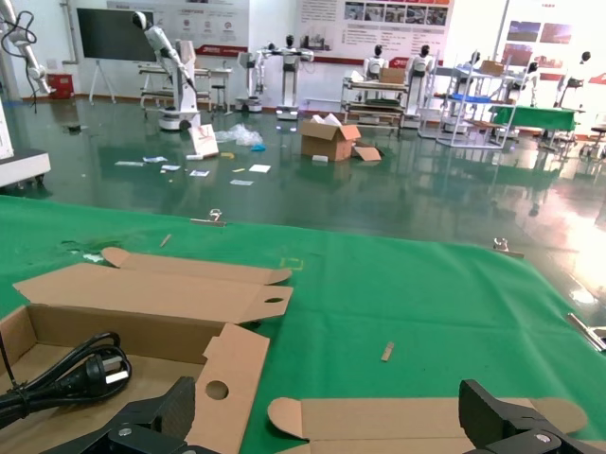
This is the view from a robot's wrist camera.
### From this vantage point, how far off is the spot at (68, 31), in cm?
551.3 centimeters

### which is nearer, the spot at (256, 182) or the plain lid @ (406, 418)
The plain lid @ (406, 418)

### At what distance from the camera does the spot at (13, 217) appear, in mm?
714 millimeters

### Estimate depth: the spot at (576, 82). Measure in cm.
483.0 centimeters

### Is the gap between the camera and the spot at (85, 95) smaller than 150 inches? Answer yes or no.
No

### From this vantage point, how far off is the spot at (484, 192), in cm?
340.1 centimeters

